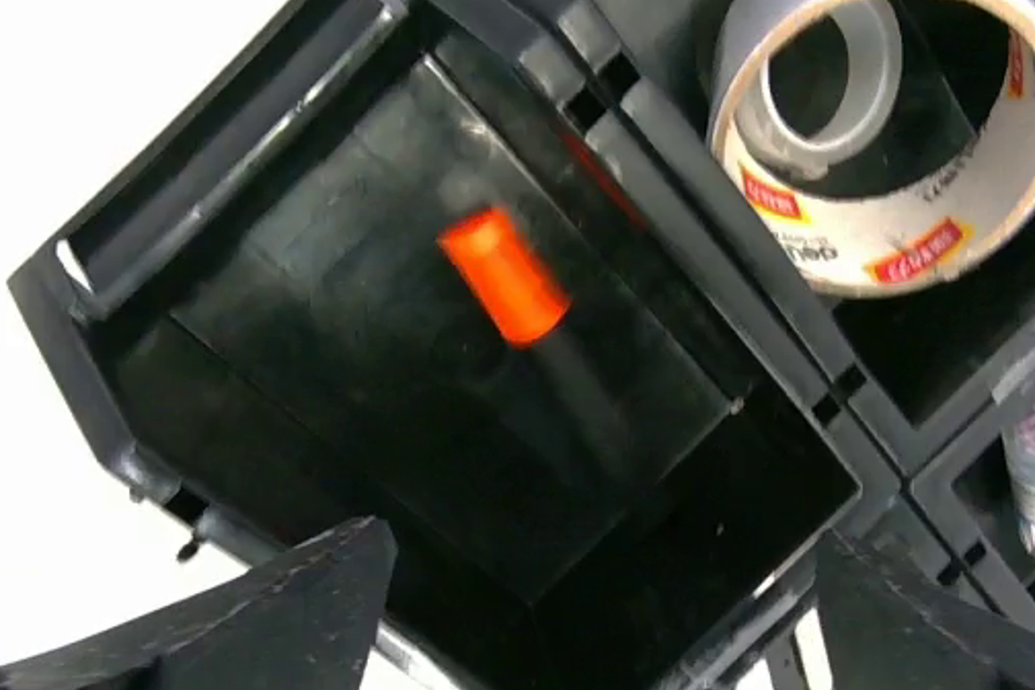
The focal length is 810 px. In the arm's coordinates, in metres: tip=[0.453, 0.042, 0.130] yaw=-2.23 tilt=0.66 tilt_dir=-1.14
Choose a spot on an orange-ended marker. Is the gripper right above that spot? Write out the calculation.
Orange-ended marker: pixel (504, 280)
Where the gripper would land: (491, 403)
Offset right in the image ≈ 0.001 m
Offset up in the image ≈ 0.039 m
Image right, in the arm's axes = (cos(yaw), sin(yaw)) = (cos(-2.23), sin(-2.23)) = (-0.612, -0.790)
Image up, in the arm's axes = (-sin(yaw), cos(yaw)) = (0.790, -0.612)
Move = offset right × image right + offset up × image up = 0.001 × (-0.612, -0.790) + 0.039 × (0.790, -0.612) = (0.030, -0.025) m
Goal = tip + move = (0.453, 0.042) + (0.030, -0.025) = (0.483, 0.017) m
Distance to move = √(0.030² + (-0.025)²) = 0.039 m
Lined up (within 0.02 m)? 0.039 ≥ 0.02, so no
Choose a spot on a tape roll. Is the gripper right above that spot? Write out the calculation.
Tape roll: pixel (898, 107)
Where the gripper would land: (491, 403)
Offset right in the image ≈ 0.127 m
Offset up in the image ≈ 0.088 m
Image right, in the arm's axes = (cos(yaw), sin(yaw)) = (cos(-2.23), sin(-2.23)) = (-0.612, -0.790)
Image up, in the arm's axes = (-sin(yaw), cos(yaw)) = (0.790, -0.612)
Move = offset right × image right + offset up × image up = 0.127 × (-0.612, -0.790) + 0.088 × (0.790, -0.612) = (-0.008, -0.154) m
Goal = tip + move = (0.453, 0.042) + (-0.008, -0.154) = (0.445, -0.112) m
Distance to move = √((-0.008)² + (-0.154)²) = 0.154 m
Lined up (within 0.02 m)? 0.154 ≥ 0.02, so no
